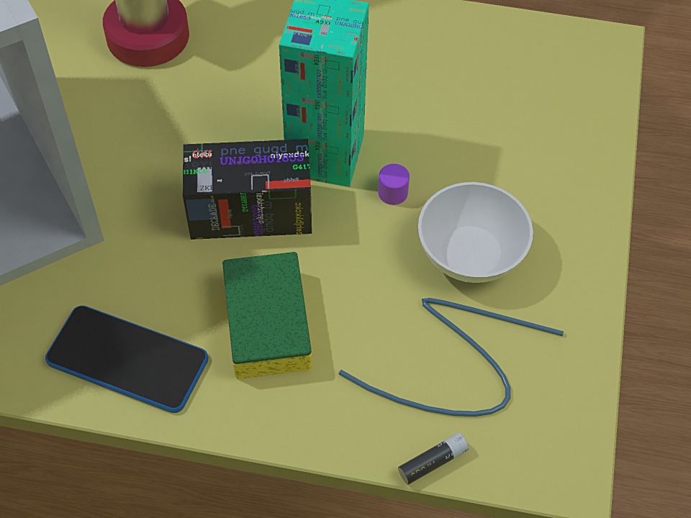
The camera sees the bowl at (475, 232) at a depth of 1182 mm.
In this image, the depth of the battery at (433, 458) is roughly 1033 mm.
The camera sees the box at (247, 188) at a depth of 1117 mm.
